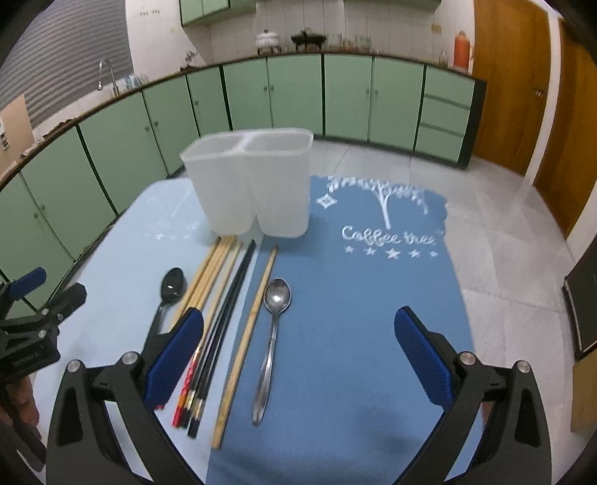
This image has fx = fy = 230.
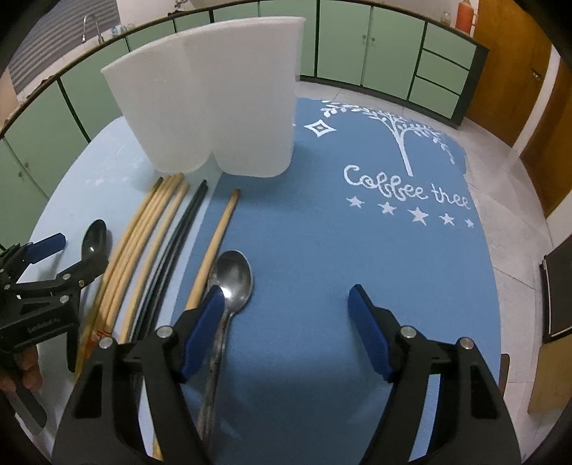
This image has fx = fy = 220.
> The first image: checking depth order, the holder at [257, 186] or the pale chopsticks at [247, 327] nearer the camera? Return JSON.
{"answer": "pale chopsticks"}
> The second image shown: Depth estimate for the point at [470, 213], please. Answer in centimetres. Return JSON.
{"answer_cm": 15.4}
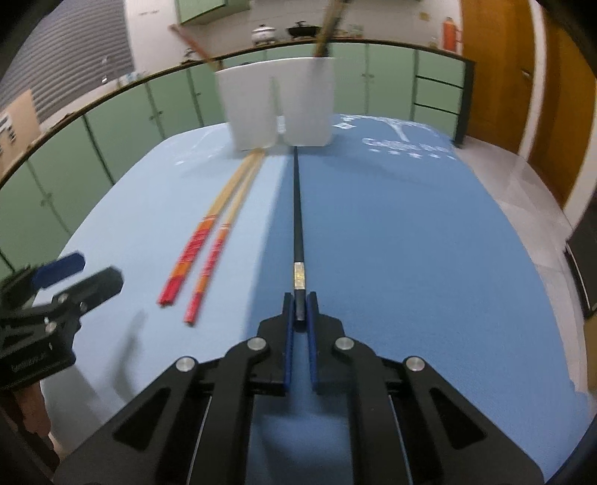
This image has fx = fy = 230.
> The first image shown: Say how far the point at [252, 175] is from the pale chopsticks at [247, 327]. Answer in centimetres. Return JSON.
{"answer_cm": 15.6}
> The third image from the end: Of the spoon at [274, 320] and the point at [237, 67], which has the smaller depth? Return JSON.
{"answer": "spoon at [274, 320]"}
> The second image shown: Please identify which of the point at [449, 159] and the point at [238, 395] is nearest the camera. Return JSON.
{"answer": "point at [238, 395]"}
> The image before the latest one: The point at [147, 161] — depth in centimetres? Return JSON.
{"answer_cm": 19.7}
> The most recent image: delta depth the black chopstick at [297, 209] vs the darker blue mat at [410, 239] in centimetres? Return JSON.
{"answer_cm": 2.9}
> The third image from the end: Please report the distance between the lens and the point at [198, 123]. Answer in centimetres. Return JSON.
{"answer_cm": 160.0}
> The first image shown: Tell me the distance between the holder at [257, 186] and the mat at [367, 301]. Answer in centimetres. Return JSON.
{"answer_cm": 17.1}
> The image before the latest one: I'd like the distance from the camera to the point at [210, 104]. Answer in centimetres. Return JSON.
{"answer_cm": 11.9}
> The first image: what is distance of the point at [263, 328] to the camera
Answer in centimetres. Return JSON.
{"answer_cm": 21.7}
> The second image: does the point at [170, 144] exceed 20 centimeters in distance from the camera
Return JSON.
{"answer": false}
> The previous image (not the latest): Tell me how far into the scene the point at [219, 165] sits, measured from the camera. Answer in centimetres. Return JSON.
{"answer_cm": 17.6}
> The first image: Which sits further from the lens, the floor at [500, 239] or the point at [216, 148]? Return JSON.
{"answer": "floor at [500, 239]"}
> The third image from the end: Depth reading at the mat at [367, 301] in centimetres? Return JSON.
{"answer_cm": 23.2}
